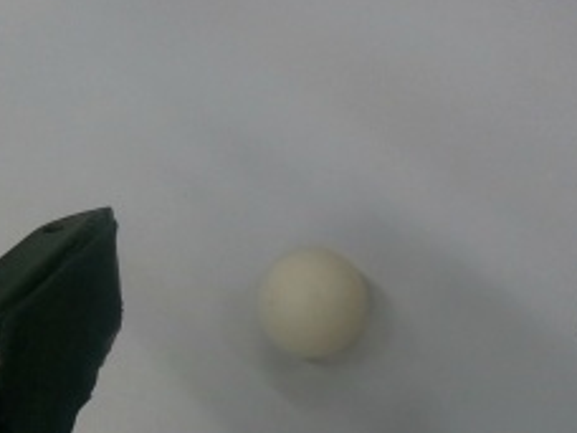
Would the ball go between two walls 20 mm apart? Reply YES or NO. NO
what depth is the ball at
In mm, please. Looks like 188 mm.
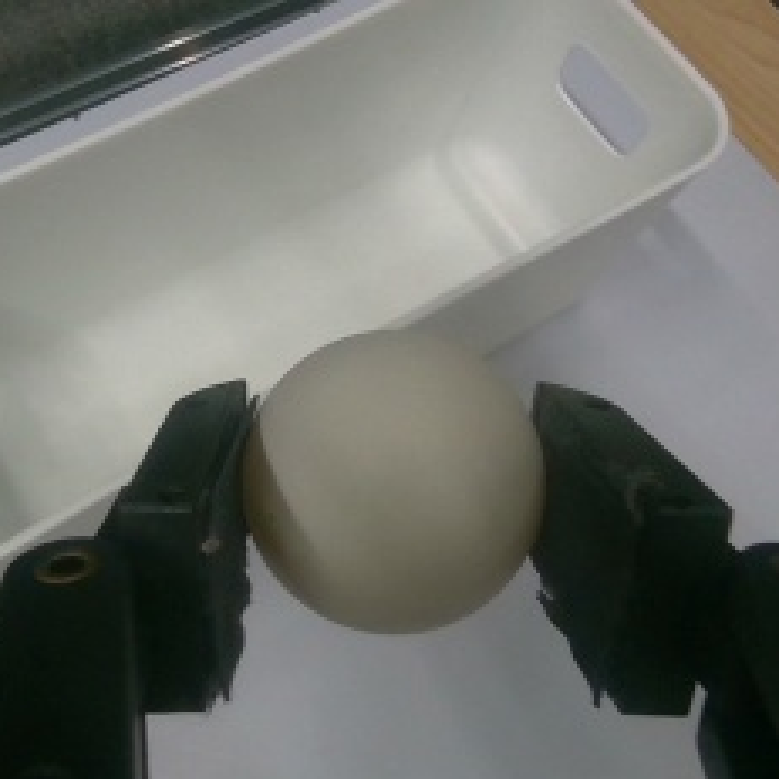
Would the cream ball go between two walls 80 mm apart? Reply YES or NO. YES
what depth is the cream ball at
In mm, please. Looks like 88 mm.
